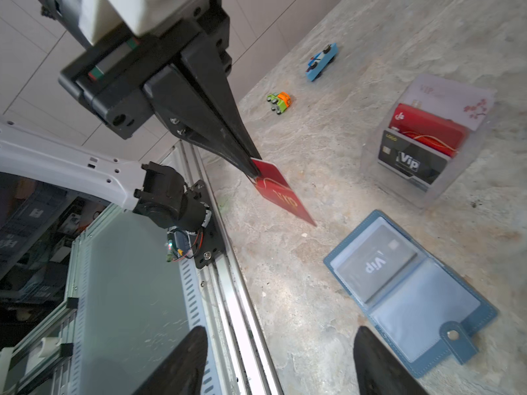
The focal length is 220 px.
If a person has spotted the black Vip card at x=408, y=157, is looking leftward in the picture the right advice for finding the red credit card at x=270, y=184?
yes
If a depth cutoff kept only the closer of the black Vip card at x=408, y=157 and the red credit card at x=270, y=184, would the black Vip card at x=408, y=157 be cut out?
yes
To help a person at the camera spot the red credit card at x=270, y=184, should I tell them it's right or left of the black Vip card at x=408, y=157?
left
